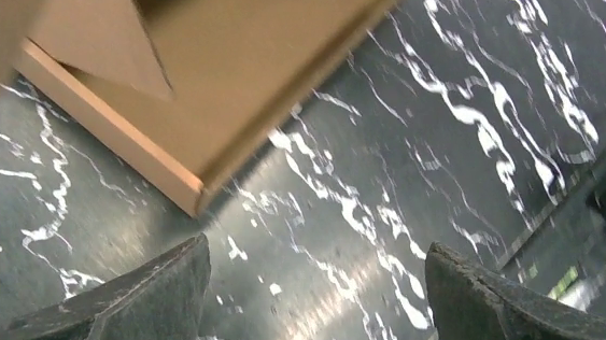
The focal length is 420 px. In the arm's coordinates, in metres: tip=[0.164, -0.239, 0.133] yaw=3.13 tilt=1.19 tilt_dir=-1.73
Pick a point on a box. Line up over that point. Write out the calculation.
Box: at (250, 23)
Going straight down, the gripper lands at: (250, 278)
Offset right in the image ≈ -0.011 m
Offset up in the image ≈ 0.180 m
Image right, in the arm's axes = (cos(yaw), sin(yaw)) = (cos(3.13), sin(3.13)) = (-1.000, 0.012)
Image up, in the arm's axes = (-sin(yaw), cos(yaw)) = (-0.012, -1.000)
Move = offset right · image right + offset up · image up = -0.011 · (-1.000, 0.012) + 0.180 · (-0.012, -1.000) = (0.009, -0.180) m
Goal = tip + move = (0.164, -0.239) + (0.009, -0.180) = (0.173, -0.419) m
Length of the move = √(0.009² + (-0.180)²) = 0.180 m
Lined up before the move (within 0.02 m)? 0.180 ≥ 0.02, so no
